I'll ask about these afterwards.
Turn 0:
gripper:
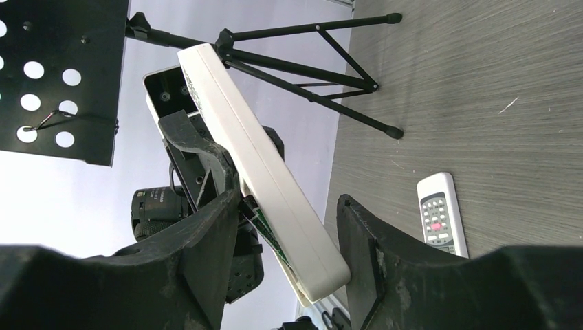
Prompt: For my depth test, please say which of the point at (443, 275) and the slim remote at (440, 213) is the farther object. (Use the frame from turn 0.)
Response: The slim remote at (440, 213).

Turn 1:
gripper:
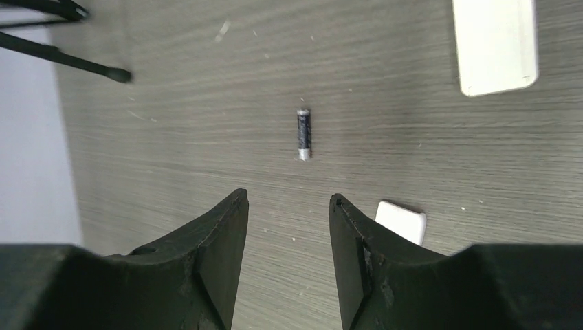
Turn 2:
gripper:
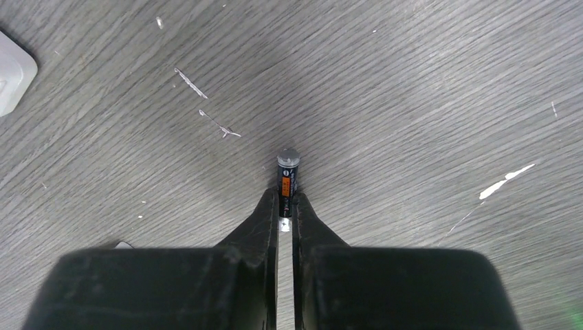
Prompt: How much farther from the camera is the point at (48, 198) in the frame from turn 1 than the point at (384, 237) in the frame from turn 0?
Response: 499 mm.

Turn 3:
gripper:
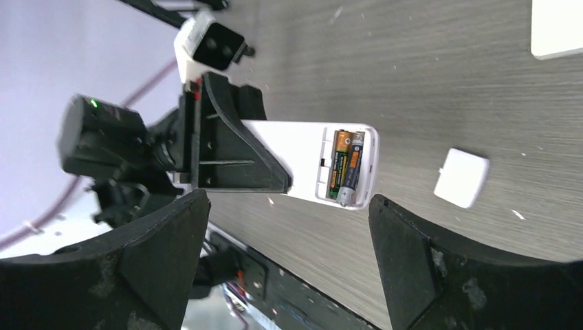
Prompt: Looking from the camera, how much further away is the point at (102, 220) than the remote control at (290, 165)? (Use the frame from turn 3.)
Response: 96 mm.

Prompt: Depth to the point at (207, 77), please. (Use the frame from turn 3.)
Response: 243 mm.

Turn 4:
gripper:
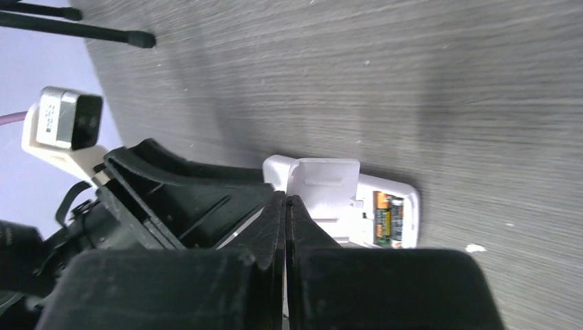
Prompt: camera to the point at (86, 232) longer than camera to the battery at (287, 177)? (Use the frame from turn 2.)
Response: Yes.

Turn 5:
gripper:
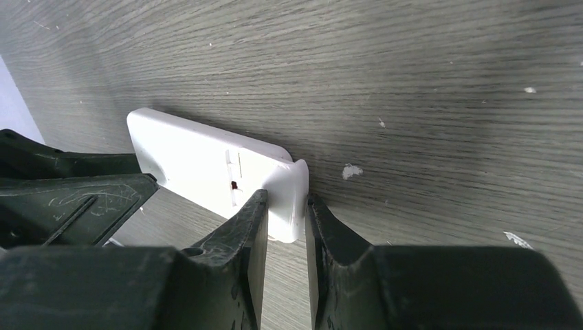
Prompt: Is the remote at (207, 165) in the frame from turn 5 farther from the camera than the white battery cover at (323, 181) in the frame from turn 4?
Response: Yes.

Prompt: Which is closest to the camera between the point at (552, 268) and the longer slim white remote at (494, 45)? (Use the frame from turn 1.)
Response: The point at (552, 268).

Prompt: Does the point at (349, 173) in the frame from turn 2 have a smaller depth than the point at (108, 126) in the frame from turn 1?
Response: Yes.

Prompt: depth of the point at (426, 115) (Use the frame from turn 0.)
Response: 442 mm.

